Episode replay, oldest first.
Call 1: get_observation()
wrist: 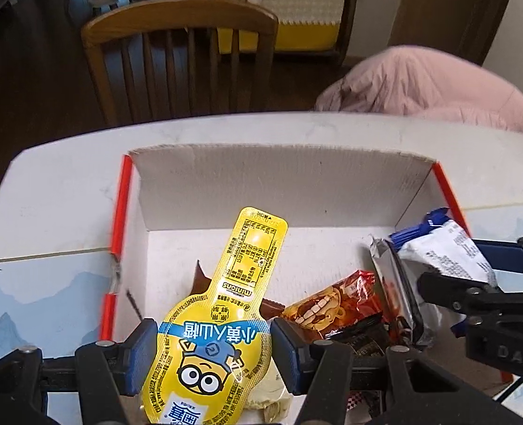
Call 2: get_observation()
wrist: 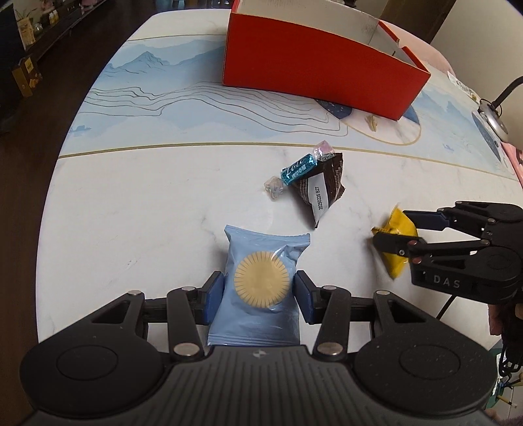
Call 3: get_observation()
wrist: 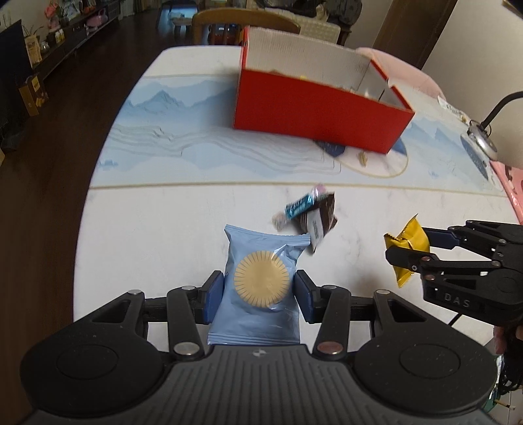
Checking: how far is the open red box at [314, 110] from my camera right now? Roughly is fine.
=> Roughly 0.32 meters from the viewpoint.
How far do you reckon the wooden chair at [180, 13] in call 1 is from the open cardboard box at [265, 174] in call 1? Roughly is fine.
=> 0.61 meters
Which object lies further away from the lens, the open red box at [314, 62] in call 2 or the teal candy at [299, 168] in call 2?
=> Looks like the open red box.
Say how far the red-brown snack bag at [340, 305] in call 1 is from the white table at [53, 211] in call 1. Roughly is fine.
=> 0.32 meters
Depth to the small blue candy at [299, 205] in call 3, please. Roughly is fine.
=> Roughly 0.27 meters from the viewpoint.
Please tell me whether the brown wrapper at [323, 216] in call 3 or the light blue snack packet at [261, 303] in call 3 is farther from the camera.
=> The brown wrapper is further away.
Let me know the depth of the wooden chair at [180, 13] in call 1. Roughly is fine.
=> 0.70 meters.
